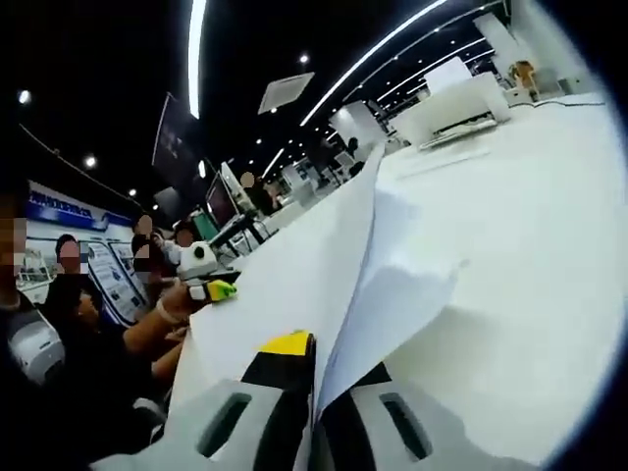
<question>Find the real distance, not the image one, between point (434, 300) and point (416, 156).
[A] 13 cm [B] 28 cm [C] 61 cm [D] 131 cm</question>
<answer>[C] 61 cm</answer>
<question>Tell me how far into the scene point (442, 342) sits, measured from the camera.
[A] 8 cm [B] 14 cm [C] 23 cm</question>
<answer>[A] 8 cm</answer>
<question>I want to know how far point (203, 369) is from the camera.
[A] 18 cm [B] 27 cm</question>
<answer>[A] 18 cm</answer>
